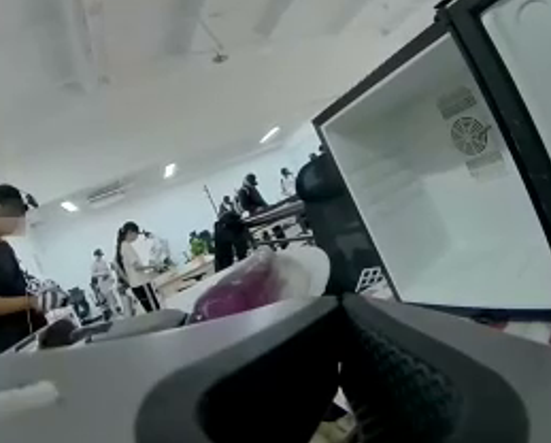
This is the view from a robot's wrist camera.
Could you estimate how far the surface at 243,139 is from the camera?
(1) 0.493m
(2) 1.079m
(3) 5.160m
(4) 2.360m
(3)
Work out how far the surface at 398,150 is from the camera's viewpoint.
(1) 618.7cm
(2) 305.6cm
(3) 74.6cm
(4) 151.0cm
(3)
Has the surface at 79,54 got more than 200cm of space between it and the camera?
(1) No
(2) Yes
(2)
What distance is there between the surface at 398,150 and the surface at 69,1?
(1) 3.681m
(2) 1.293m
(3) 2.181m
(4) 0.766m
(1)
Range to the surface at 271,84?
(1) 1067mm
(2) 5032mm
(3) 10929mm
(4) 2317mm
(2)
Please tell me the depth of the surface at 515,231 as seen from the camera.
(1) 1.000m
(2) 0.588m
(2)
